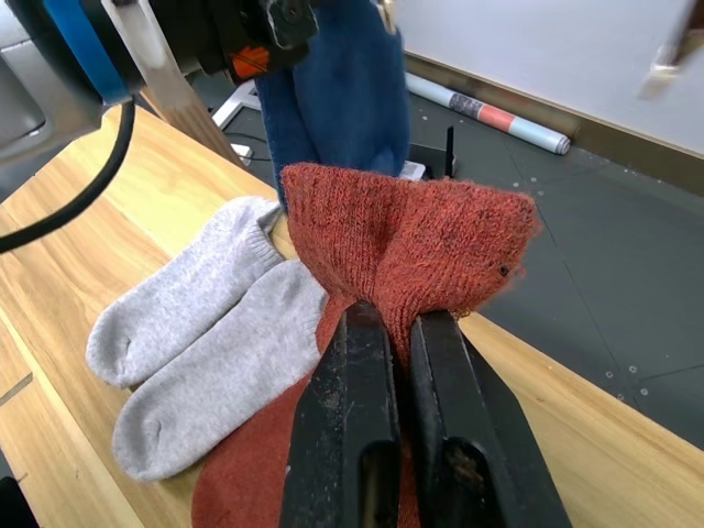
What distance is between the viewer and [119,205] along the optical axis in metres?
0.428

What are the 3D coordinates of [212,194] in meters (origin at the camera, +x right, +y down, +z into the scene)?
(-0.131, -0.061, 0.398)

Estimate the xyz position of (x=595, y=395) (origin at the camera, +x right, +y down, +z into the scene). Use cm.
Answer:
(13.6, 7.6, 23.9)

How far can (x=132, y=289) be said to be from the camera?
344 mm

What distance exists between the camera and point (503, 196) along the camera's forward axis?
3.36 inches

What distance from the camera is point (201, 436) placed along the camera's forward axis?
0.880 feet

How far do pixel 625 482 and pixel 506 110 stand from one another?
1023 millimetres

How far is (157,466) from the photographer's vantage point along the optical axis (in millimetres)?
265

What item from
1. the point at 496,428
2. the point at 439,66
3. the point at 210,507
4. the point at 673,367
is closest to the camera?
the point at 496,428

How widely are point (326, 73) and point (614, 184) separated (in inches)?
38.61

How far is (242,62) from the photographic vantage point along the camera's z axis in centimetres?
14.0

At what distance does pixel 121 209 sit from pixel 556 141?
92.1cm

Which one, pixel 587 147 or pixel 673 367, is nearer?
pixel 673 367

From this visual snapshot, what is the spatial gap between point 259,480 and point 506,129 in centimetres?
101.4

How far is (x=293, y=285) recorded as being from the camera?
312 millimetres

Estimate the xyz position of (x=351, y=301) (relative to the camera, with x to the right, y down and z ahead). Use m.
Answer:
(-0.001, 0.010, 0.102)

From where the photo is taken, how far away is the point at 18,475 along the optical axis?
1.009 feet

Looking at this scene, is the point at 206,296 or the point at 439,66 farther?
the point at 439,66

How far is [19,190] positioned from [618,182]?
1.091 m

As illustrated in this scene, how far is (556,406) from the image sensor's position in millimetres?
241

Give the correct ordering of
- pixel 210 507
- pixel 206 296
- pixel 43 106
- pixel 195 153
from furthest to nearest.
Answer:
1. pixel 195 153
2. pixel 206 296
3. pixel 210 507
4. pixel 43 106

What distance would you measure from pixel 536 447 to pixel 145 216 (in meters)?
0.421

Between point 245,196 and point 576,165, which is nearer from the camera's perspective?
point 245,196
